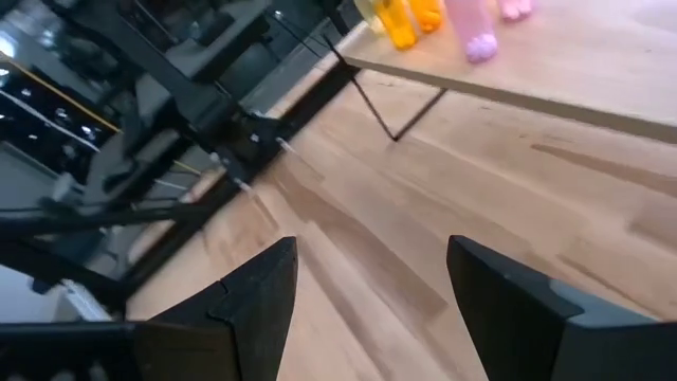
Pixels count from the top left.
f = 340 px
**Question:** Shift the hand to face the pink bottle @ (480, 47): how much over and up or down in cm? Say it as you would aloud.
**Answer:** right by nine centimetres; up by seven centimetres

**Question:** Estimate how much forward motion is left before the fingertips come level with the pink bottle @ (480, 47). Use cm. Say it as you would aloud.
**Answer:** seventeen centimetres

